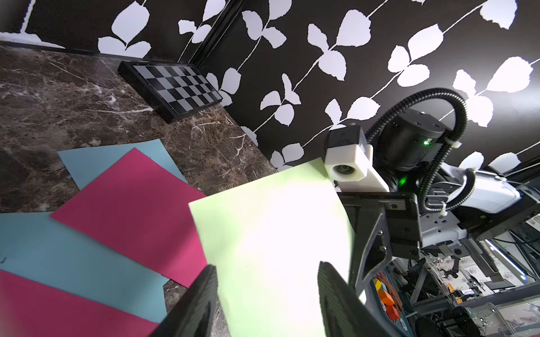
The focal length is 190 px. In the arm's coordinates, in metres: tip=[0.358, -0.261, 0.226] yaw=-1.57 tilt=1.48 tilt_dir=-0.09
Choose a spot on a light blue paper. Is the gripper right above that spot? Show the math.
Light blue paper: pixel (47, 253)
Going straight down, the gripper lands at: (225, 294)
Gap right in the image ~ -0.105 m
Gap up in the image ~ 0.060 m
Image right, in the arm's axes = (cos(yaw), sin(yaw)) = (cos(-1.57), sin(-1.57)) = (0.001, -1.000)
Image up, in the arm's axes = (-sin(yaw), cos(yaw)) = (1.000, 0.001)
Move = gap right * image right + gap up * image up = -0.105 * (0.001, -1.000) + 0.060 * (1.000, 0.001) = (0.060, 0.105) m
Goal = tip + move = (0.358, -0.261) + (0.060, 0.105) = (0.418, -0.156) m
Length of the move = sqrt(0.060**2 + 0.105**2) = 0.121 m
Lined up (within 0.02 m)? 0.121 >= 0.02, so no
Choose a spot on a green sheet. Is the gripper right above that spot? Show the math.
Green sheet: pixel (272, 226)
Going straight down, the gripper lands at: (225, 294)
Gap right in the image ~ 0.017 m
Gap up in the image ~ 0.040 m
Image right, in the arm's axes = (cos(yaw), sin(yaw)) = (cos(-1.57), sin(-1.57)) = (0.001, -1.000)
Image up, in the arm's axes = (-sin(yaw), cos(yaw)) = (1.000, 0.001)
Move = gap right * image right + gap up * image up = 0.017 * (0.001, -1.000) + 0.040 * (1.000, 0.001) = (0.040, -0.017) m
Goal = tip + move = (0.358, -0.261) + (0.040, -0.017) = (0.398, -0.278) m
Length of the move = sqrt(0.040**2 + (-0.017)**2) = 0.043 m
Lined up (within 0.02 m)? 0.043 >= 0.02, so no
